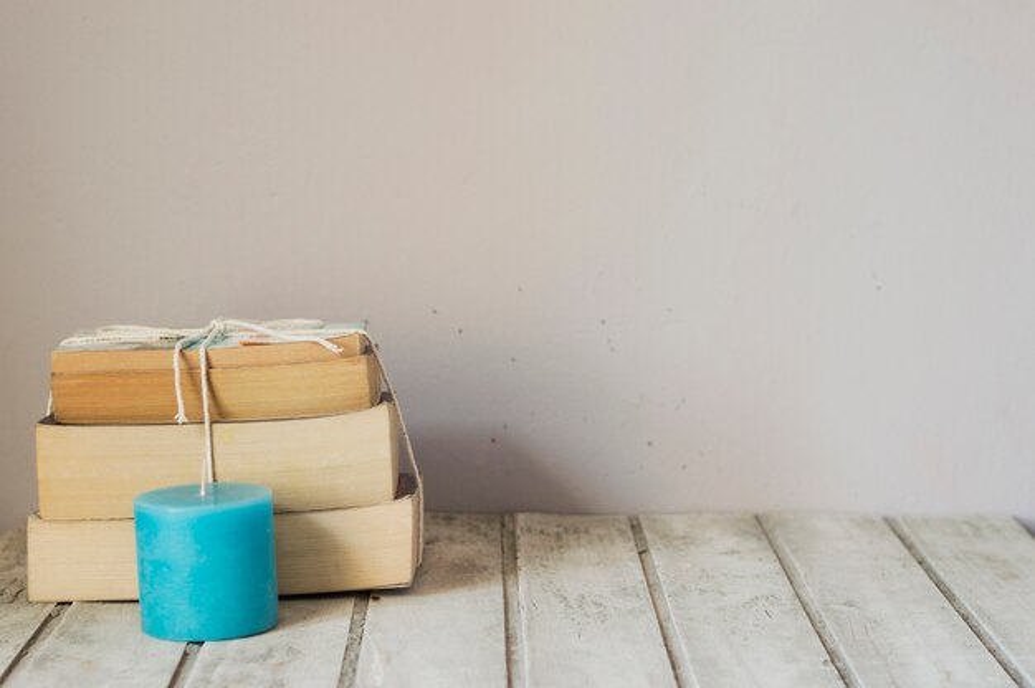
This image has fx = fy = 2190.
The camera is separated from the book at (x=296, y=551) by 44.2 inches.
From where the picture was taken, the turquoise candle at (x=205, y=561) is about 41.5 inches away.
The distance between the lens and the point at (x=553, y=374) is 51.2 inches.
